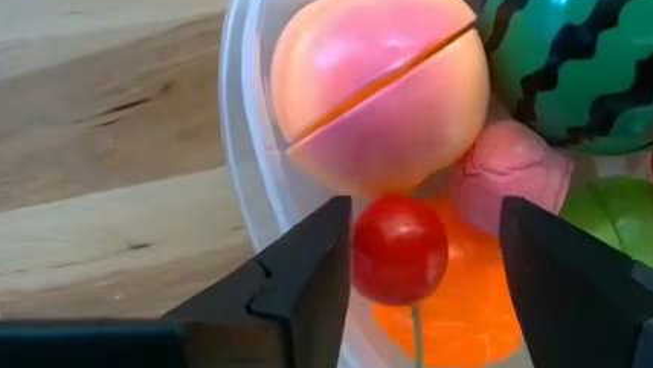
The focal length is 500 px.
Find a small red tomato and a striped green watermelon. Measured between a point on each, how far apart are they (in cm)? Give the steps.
Small red tomato: pixel (398, 251), depth ≈ 10.4 cm
Striped green watermelon: pixel (620, 19), depth ≈ 9.7 cm
Offset across the image ≈ 6.4 cm
Depth offset = 10.4 - 9.7 = 0.7 cm
Straight-line distance = √(offset across the image² + depth offset²) = √(6.4² + 0.7²) = 6.4 cm
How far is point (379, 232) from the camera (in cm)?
10.5
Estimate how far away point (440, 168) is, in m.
0.11
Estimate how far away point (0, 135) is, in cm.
12.8
